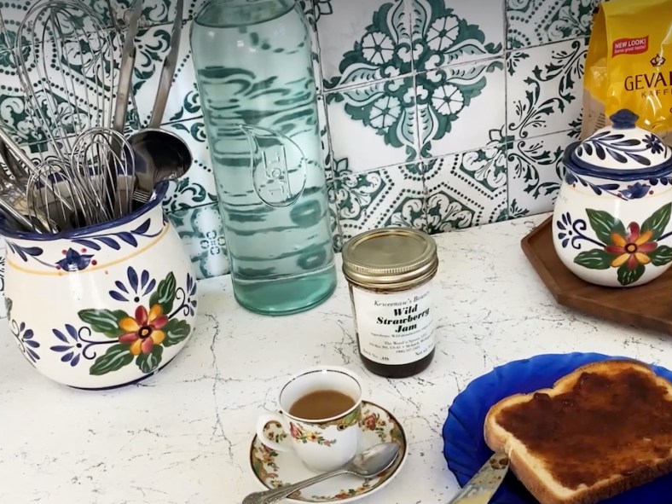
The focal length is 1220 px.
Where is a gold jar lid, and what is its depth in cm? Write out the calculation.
Location: (390, 257)
Opposite edges: (343, 261), (437, 254)
Size in pixels = √((437 - 343)² + (261 - 254)²) = 94 px
Real size ≈ 7.3 cm
Depth = focal length × real size / size in pixels = 1220 × 7.3 / 94 = 94.7 cm
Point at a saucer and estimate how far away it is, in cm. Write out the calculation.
Location: (338, 484)
Opposite edges: (256, 476), (406, 444)
Size in pixels = √((406 - 256)² + (476 - 444)²) = 153 px
Real size ≈ 11.2 cm
Depth = focal length × real size / size in pixels = 1220 × 11.2 / 153 = 89.3 cm
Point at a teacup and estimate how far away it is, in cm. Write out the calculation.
Location: (318, 418)
Opposite edges: (298, 457), (343, 367)
Size in pixels = √((343 - 298)² + (457 - 367)²) = 101 px
Real size ≈ 7.2 cm
Depth = focal length × real size / size in pixels = 1220 × 7.2 / 101 = 87.0 cm
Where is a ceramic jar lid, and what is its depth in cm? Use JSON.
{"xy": [624, 150], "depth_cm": 97.2}
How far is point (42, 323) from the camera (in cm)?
95.2
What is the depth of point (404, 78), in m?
1.090
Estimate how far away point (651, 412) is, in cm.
87.3
